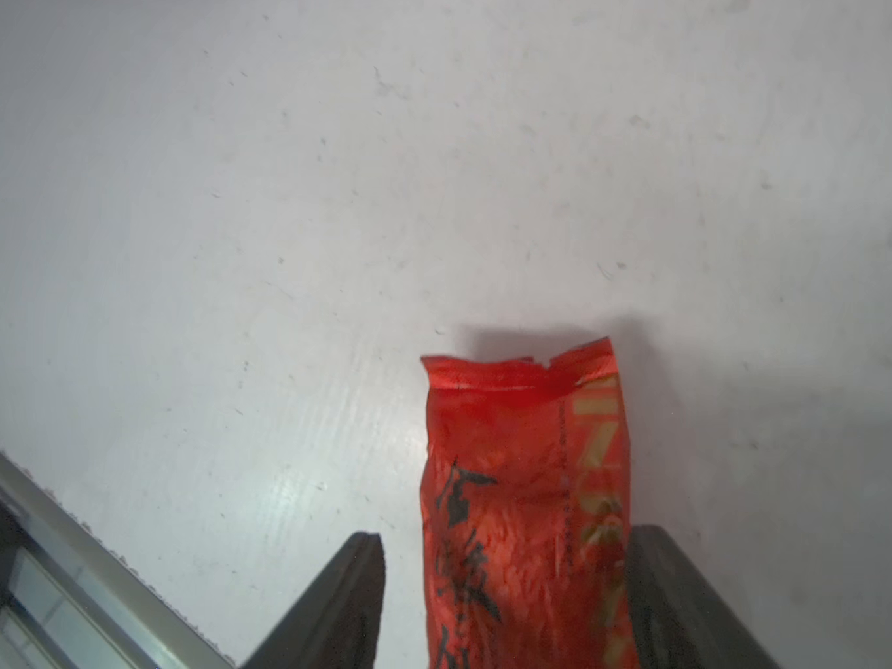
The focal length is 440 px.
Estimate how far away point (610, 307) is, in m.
0.125
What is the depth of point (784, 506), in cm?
10.9
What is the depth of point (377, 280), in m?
0.151
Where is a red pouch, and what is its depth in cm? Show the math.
Pixel: (525, 476)
Edge pixels: (423, 511), (628, 503)
Size in pixels = √((628 - 423)² + (511 - 503)²) = 205 px
True size ≈ 4.9 cm
Distance from the camera = focal length · true size / size in pixels = 440 · 4.9 / 205 = 10.5 cm
